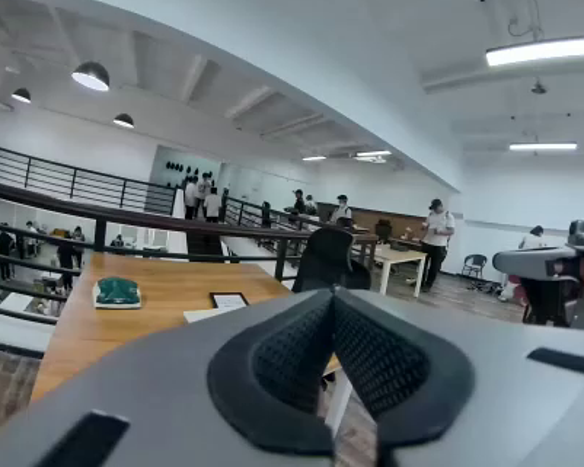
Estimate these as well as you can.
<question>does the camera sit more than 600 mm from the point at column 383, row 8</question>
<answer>yep</answer>
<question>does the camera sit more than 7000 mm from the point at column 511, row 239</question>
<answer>nope</answer>
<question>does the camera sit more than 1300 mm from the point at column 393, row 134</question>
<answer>yep</answer>
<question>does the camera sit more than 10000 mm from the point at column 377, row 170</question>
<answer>nope</answer>
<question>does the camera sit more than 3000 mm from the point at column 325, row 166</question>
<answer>yep</answer>
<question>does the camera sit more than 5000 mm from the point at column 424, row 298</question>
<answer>nope</answer>
